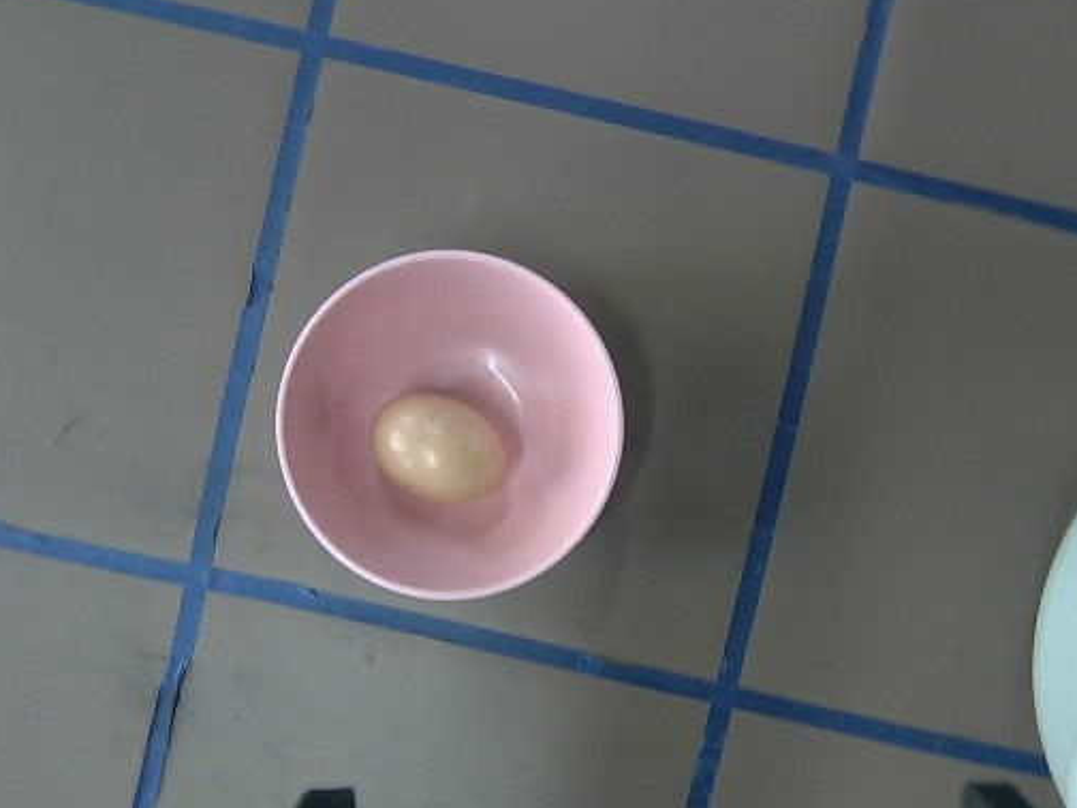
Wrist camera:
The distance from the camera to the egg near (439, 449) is 0.410m.
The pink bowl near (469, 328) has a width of 0.135m.
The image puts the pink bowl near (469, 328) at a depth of 0.421m.
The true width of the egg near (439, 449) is 0.054m.
